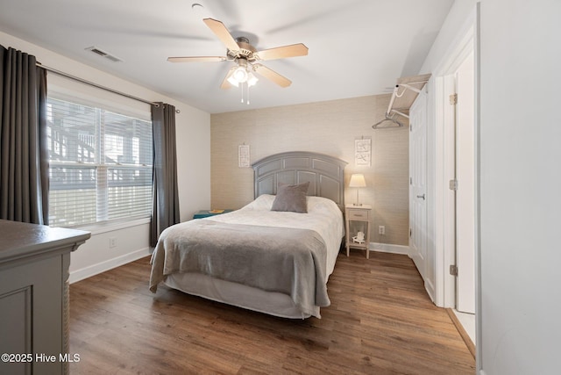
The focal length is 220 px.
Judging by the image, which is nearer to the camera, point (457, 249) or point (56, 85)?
point (457, 249)

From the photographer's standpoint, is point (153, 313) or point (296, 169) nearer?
point (153, 313)

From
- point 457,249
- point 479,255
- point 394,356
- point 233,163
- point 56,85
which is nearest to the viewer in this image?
point 479,255

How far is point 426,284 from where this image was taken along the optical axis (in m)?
2.27

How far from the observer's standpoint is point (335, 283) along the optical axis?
2.46m

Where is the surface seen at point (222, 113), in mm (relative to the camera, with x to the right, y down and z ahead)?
(-1176, -1485, 4516)

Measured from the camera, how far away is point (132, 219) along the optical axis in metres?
3.21

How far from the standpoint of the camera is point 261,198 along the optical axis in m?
3.72

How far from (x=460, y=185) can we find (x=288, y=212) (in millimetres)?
1941

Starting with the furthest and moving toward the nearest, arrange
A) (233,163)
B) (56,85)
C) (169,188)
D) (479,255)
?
(233,163) > (169,188) > (56,85) > (479,255)

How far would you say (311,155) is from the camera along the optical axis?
12.4 feet

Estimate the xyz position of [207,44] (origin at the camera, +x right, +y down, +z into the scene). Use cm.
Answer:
(-72, -140, 220)

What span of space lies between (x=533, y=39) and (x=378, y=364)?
5.82 ft

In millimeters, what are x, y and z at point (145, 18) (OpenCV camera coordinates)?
(-1099, -1375, 1829)

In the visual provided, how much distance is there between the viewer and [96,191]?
281 cm

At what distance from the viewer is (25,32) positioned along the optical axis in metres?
2.00

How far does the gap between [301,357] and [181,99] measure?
3.91m

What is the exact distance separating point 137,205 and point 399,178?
154 inches

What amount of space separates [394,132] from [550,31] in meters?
2.78

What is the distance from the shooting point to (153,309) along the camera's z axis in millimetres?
1981

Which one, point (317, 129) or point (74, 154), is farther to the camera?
point (317, 129)

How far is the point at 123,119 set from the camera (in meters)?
3.07

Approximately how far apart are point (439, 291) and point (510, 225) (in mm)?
1324
